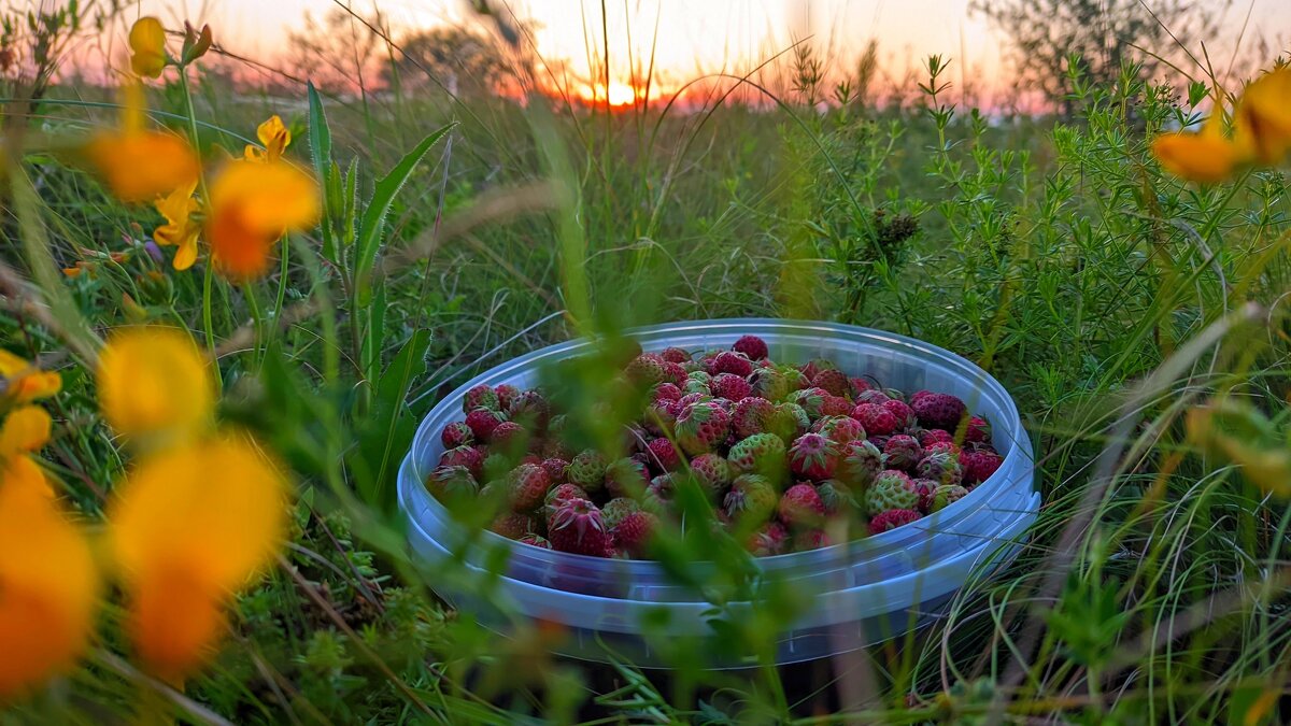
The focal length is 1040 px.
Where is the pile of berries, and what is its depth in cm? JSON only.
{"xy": [724, 452], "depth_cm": 35.1}
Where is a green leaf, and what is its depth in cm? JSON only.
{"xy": [383, 208], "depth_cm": 32.3}
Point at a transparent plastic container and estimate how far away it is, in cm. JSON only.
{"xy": [827, 572], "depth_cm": 27.7}
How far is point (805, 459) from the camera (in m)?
0.333
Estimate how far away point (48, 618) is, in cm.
12.9
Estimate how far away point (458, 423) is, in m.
0.395
